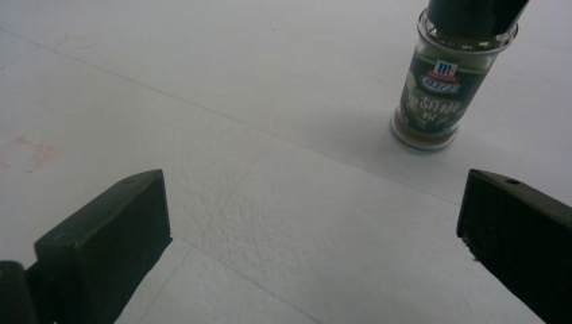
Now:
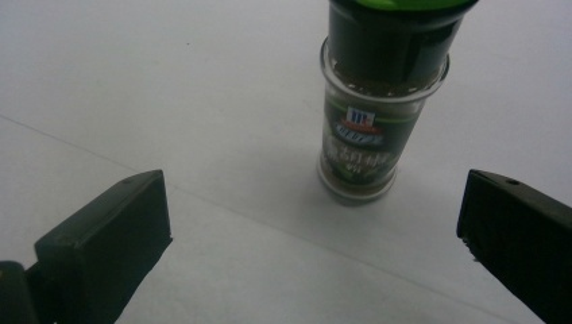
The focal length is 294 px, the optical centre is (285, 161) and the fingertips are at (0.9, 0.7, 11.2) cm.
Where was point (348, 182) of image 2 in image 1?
[421, 131]
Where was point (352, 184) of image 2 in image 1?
[424, 133]
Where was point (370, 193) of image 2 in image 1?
[436, 144]
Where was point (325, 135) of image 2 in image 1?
[407, 90]
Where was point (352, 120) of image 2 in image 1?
[438, 71]
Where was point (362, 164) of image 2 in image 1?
[437, 111]
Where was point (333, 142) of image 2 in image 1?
[415, 94]
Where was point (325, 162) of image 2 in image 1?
[402, 116]
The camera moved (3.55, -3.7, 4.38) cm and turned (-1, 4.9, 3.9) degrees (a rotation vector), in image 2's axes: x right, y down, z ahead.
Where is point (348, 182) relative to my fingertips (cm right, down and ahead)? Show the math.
Same point in image 1: (421, 131)
Lens distortion: small
Without the rotation = (421, 131) rotated by (1, -4.9, -3.9) degrees = (389, 119)
Parallax in y = 119 - 182 = -63 px
Pixels from centre = 119 - 161 = -42 px
Depth = (focal length * move down - pixels from centre * move ahead) / parallax = (294 * (-3.7) - (-42) * 4.38) / (-63) = (-1087.8 - (-183.96)) / (-63) = -903.84 / (-63) = 14.3 cm
Right of the camera = (x - centre x) * depth / focal length = (348 - 285) * 14.3 / 294 = 3.1 cm
Down from the camera = (y - centre y) * depth / focal length = (182 - 161) * 14.3 / 294 = 1.0 cm
From the fingertips = (right, down, depth) - fingertips = (3.1, 1.0, 14.3) - (0.9, 0.7, 11.2) = (2.2, 0.3, 3.1) cm
Would the fingertips close on that exact spot? no
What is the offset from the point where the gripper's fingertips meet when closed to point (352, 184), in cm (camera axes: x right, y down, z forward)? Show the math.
Same point in image 1: (424, 133)
Lens distortion: small
Without the rotation = (424, 133) rotated by (1, -4.9, -3.9) degrees = (392, 121)
Parallax in y = 121 - 184 = -63 px
Pixels from centre = 121 - 161 = -40 px
Depth = (focal length * move down - pixels from centre * move ahead) / parallax = (294 * (-3.7) - (-40) * 4.38) / (-63) = (-1087.8 - (-175.2)) / (-63) = -912.6 / (-63) = 14.5 cm
Right of the camera = (x - centre x) * depth / focal length = (352 - 285) * 14.5 / 294 = 3.3 cm
Down from the camera = (y - centre y) * depth / focal length = (184 - 161) * 14.5 / 294 = 1.1 cm
From the fingertips = (right, down, depth) - fingertips = (3.3, 1.1, 14.5) - (0.9, 0.7, 11.2) = (2.4, 0.4, 3.3) cm
Would the fingertips close on that exact spot? no
